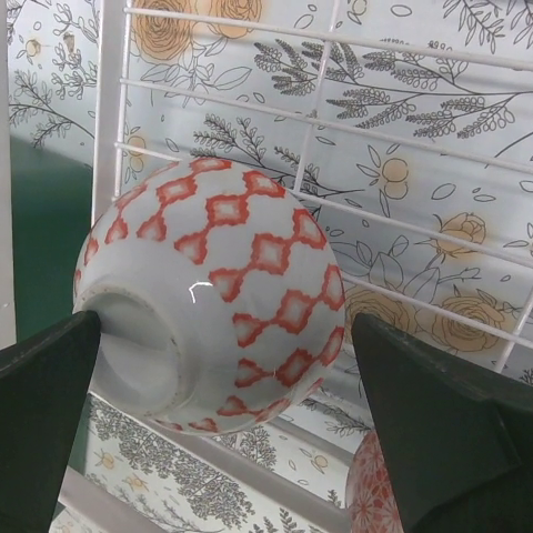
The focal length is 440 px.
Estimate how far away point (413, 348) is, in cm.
10.7
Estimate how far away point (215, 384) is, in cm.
13.1
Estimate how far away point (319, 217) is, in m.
0.21
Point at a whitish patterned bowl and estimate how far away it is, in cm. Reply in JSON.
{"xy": [209, 274], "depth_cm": 12.7}
